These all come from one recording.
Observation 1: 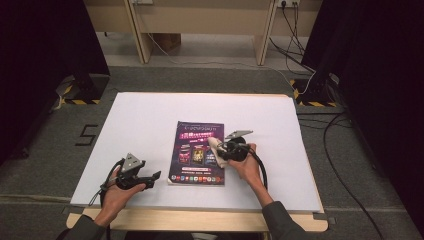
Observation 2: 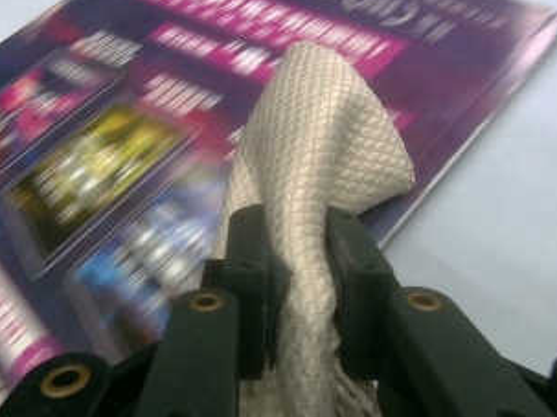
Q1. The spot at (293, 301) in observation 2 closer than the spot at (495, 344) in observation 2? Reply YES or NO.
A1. YES

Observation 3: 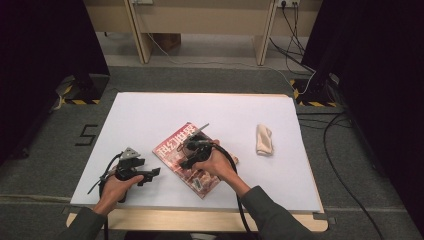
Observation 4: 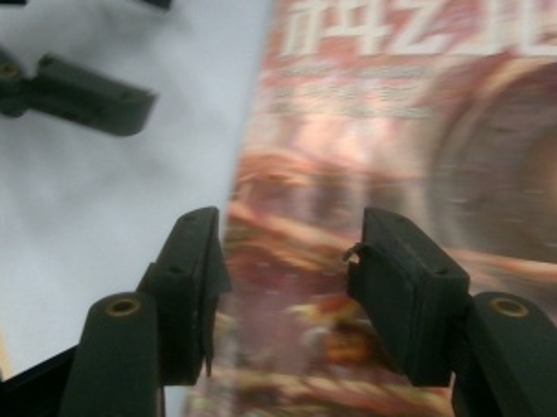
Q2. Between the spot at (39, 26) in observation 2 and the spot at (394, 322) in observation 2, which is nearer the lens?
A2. the spot at (394, 322) in observation 2

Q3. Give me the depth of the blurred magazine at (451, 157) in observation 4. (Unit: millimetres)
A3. around 143 mm

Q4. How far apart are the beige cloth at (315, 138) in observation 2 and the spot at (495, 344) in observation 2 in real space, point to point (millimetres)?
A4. around 73 mm

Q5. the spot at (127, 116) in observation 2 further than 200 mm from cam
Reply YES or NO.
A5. NO

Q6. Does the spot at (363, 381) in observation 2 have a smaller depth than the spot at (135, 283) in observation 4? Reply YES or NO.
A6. YES

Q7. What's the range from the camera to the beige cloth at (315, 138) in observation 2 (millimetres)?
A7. around 88 mm

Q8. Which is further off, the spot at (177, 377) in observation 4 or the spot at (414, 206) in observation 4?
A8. the spot at (414, 206) in observation 4

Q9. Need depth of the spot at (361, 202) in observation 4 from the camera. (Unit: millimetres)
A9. around 145 mm

